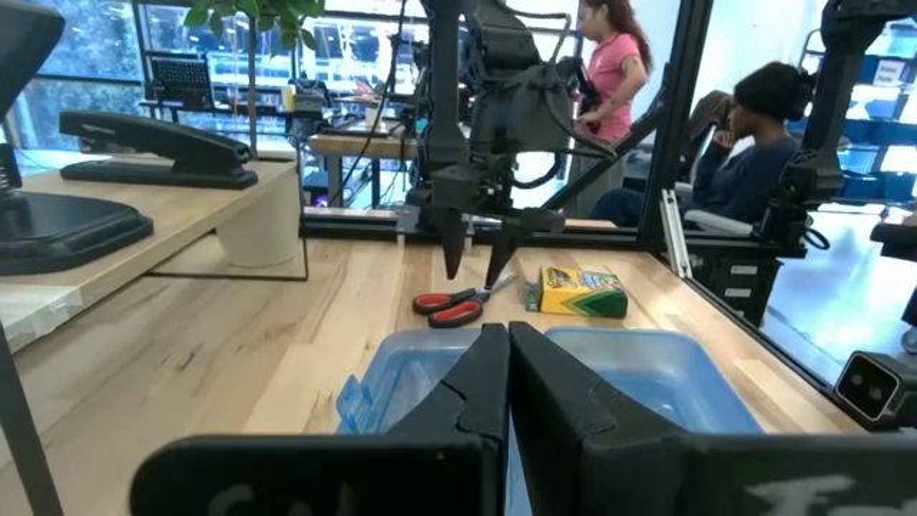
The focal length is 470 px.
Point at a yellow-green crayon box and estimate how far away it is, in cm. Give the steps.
Pixel: (578, 293)
Opposite edges: (528, 287), (626, 296)
Apparent size = √((626 - 528)² + (296 - 287)²) = 98 px
Physical size ≈ 11.7 cm
Distance = focal length × physical size / apparent size = 470 × 11.7 / 98 = 56.1 cm
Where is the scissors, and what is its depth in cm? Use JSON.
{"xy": [450, 310], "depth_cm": 52.1}
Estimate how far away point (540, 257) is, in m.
0.727
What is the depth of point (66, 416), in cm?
34.0
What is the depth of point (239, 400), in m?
0.370
